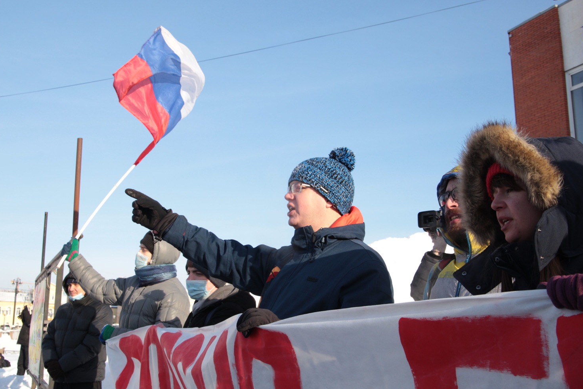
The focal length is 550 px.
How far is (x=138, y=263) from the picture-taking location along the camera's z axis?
16.4 ft

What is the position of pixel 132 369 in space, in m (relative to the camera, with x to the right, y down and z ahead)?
(-1.06, 1.16, 3.62)

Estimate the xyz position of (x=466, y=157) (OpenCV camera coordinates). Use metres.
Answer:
(0.73, -0.16, 2.34)

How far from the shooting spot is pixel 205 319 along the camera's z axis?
393 centimetres

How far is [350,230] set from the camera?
9.46ft

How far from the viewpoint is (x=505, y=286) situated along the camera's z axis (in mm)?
2113

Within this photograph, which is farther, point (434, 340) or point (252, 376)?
point (252, 376)

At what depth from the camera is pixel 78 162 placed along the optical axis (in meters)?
11.8

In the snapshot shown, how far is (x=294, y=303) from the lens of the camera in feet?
8.48

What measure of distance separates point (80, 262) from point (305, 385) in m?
4.31

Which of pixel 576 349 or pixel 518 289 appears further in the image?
pixel 518 289

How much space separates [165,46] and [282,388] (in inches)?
151

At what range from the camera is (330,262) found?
265 cm

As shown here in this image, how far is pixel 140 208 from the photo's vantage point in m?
3.27

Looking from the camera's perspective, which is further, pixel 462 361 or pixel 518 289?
pixel 518 289

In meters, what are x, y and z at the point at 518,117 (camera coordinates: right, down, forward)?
(5.83, -1.99, 14.42)

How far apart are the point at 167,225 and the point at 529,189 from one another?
202cm

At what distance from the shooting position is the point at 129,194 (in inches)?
129

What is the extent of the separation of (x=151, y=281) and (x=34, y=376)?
15.6 feet

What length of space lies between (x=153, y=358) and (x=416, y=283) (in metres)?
2.44

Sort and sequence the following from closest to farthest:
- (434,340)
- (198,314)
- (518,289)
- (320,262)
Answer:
(434,340), (518,289), (320,262), (198,314)

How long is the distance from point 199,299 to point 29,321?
41.7 ft

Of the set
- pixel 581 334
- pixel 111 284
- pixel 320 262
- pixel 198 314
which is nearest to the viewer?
pixel 581 334
